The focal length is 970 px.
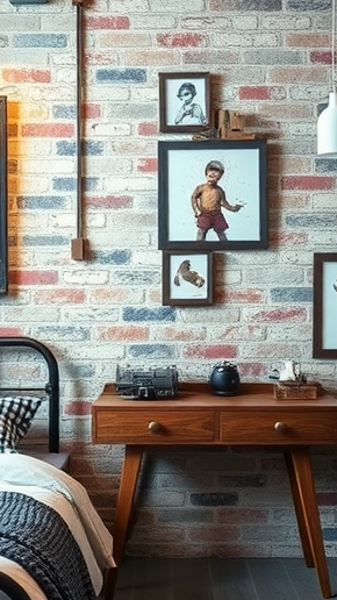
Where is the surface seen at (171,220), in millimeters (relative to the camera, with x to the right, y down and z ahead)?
(12, -338, 4129)

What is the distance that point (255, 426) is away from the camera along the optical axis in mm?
3742

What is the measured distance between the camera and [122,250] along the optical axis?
4.15m

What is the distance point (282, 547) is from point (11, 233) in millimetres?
1771

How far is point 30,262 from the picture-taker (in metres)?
4.15

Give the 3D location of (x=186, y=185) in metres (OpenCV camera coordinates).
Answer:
(0.08, -0.49, 4.12)

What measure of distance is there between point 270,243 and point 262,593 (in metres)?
1.42

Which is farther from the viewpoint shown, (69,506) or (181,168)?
(181,168)

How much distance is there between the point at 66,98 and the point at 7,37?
0.36m

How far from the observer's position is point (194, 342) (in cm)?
417

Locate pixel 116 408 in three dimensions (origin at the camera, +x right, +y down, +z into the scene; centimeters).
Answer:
(-20, 42, 374)

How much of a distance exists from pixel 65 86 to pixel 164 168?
0.54 m

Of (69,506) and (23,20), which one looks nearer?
(69,506)

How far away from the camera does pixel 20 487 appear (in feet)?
10.3

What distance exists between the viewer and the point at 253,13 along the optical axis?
13.5 feet

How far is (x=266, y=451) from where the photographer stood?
416cm

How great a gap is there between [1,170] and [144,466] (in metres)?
1.40

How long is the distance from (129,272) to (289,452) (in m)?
1.01

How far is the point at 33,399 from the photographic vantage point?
3923mm

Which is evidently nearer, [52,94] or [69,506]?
[69,506]

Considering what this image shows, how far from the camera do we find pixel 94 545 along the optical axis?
11.3 ft
